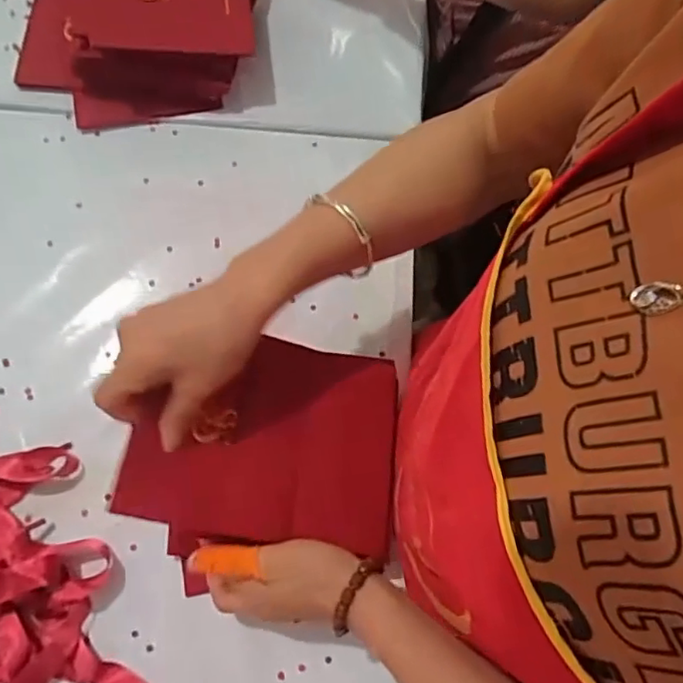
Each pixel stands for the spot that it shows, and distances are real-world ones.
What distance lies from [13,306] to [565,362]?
484mm

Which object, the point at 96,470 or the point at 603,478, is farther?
the point at 96,470

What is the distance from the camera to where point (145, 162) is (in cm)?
56.2

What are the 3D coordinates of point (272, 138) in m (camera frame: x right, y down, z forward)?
(-0.068, -0.199, 0.580)

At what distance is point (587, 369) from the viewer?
194 mm

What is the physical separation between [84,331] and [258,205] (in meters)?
0.195

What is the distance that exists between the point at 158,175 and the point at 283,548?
0.369m

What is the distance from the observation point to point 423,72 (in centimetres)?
66.1

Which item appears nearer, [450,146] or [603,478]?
[603,478]

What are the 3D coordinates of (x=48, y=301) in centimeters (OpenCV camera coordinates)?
(-25.9, -3.5, 52.0)

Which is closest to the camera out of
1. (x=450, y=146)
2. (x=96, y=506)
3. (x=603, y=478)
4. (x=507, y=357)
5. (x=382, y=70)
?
(x=603, y=478)

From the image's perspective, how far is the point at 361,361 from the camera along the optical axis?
0.454 metres

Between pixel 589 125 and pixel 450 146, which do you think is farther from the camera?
pixel 450 146

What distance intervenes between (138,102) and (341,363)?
33.4 cm

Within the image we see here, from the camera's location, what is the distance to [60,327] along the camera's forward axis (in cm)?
51.2

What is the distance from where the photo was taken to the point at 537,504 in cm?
19.7

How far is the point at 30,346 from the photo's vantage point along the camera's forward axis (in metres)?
0.507

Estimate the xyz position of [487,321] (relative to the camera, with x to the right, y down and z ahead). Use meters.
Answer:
(0.058, -0.008, 0.233)

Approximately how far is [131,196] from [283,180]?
14.3 centimetres

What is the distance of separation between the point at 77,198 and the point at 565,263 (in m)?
0.480

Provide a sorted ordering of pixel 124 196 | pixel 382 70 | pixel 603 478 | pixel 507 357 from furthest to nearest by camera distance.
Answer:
pixel 382 70
pixel 124 196
pixel 507 357
pixel 603 478

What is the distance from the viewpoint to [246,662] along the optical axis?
1.442ft

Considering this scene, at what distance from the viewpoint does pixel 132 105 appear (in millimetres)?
567
